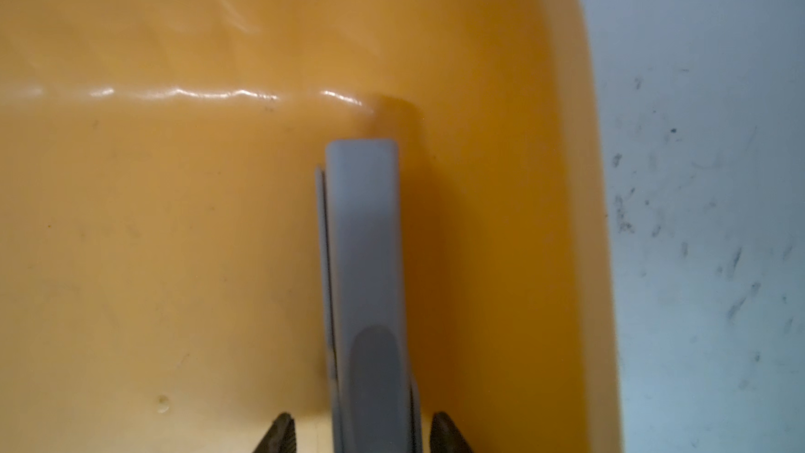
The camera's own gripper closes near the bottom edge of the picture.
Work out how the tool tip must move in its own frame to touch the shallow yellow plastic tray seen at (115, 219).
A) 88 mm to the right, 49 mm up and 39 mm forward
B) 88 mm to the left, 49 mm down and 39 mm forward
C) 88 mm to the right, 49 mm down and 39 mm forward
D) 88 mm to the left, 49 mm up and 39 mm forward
D
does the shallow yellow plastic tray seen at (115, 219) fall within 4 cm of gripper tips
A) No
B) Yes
A
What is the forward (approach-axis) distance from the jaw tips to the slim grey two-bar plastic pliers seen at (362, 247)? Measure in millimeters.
13 mm.
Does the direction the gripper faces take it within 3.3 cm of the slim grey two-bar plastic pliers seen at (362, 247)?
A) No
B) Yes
A
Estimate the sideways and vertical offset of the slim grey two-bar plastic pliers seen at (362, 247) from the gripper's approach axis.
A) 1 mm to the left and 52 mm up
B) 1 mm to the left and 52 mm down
A
